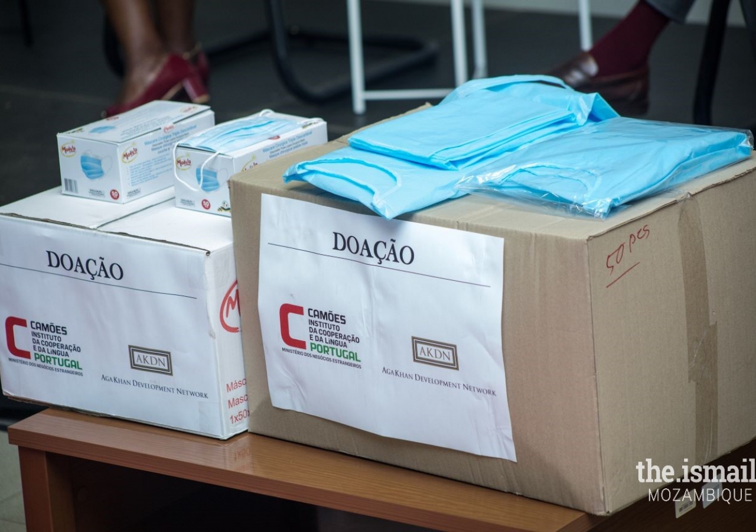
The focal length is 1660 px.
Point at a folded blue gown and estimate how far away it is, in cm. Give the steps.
Location: (447, 142)
Endpoints: (286, 181), (594, 94)
Size in pixels = sqrt((594 - 286)**2 + (181 - 94)**2) = 320 px
Physical size ~ 32.7 cm
Distance from the camera = focal length * physical size / size in pixels = 1660 * 32.7 / 320 = 169.6 cm
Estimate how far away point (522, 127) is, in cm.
172.8
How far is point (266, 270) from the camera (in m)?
1.70
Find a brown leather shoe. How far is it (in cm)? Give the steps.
Location: (607, 86)
Endpoints: (557, 67), (648, 99)
Size in pixels = sqrt((648 - 557)**2 + (99 - 67)**2) = 96 px
Physical size ~ 17.0 cm
Distance from the camera = focal length * physical size / size in pixels = 1660 * 17.0 / 96 = 294.0 cm
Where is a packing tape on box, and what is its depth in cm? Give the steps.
Location: (699, 330)
Endpoints: (687, 196), (707, 461)
Size in pixels = sqrt((707 - 687)**2 + (461 - 196)**2) = 266 px
Physical size ~ 26.0 cm
Distance from the camera = focal length * physical size / size in pixels = 1660 * 26.0 / 266 = 162.3 cm
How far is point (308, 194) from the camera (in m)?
1.66
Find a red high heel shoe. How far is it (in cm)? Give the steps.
Location: (168, 86)
Endpoints: (103, 113), (198, 74)
Size in pixels = sqrt((198 - 103)**2 + (113 - 74)**2) = 103 px
Physical size ~ 19.8 cm
Distance from the camera = focal length * physical size / size in pixels = 1660 * 19.8 / 103 = 319.1 cm
